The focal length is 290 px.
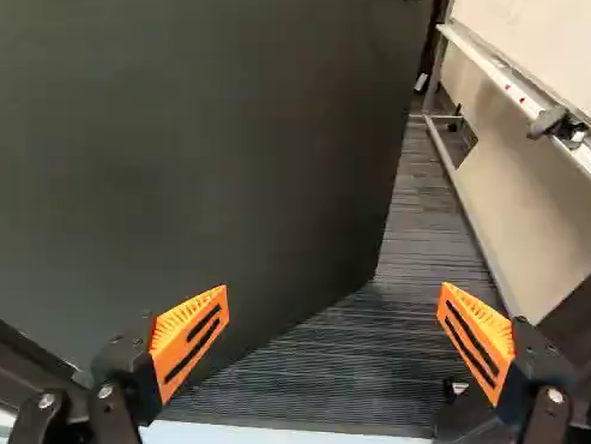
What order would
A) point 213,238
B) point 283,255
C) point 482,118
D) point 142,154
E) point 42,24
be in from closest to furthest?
point 42,24, point 142,154, point 213,238, point 283,255, point 482,118

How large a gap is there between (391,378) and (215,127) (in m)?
0.949

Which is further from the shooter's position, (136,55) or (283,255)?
(283,255)

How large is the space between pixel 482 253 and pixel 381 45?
1.114 m

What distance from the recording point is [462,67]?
209.0cm

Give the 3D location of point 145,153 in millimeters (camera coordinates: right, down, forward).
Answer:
(-242, -112, 495)

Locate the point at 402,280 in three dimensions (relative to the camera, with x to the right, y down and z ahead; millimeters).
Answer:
(470, 256, 1210)

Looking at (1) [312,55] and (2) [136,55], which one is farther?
(1) [312,55]

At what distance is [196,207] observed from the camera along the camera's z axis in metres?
0.600

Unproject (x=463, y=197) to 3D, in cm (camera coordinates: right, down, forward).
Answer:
(87.9, -13.0, 141.4)

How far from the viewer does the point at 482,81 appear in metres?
1.749

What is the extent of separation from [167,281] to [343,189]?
1.608ft

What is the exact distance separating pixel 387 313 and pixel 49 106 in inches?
43.86

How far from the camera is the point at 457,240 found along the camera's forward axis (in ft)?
4.348

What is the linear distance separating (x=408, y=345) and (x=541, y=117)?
84.4 cm

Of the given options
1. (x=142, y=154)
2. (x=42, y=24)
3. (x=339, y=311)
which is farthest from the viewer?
(x=339, y=311)

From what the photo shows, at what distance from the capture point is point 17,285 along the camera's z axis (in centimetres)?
51.8

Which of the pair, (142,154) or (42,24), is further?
(142,154)

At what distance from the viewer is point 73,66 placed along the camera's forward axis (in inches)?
15.47

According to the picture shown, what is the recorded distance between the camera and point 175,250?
639 mm

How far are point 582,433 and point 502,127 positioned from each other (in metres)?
1.578

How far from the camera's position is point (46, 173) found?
448 millimetres

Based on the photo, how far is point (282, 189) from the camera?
680 millimetres
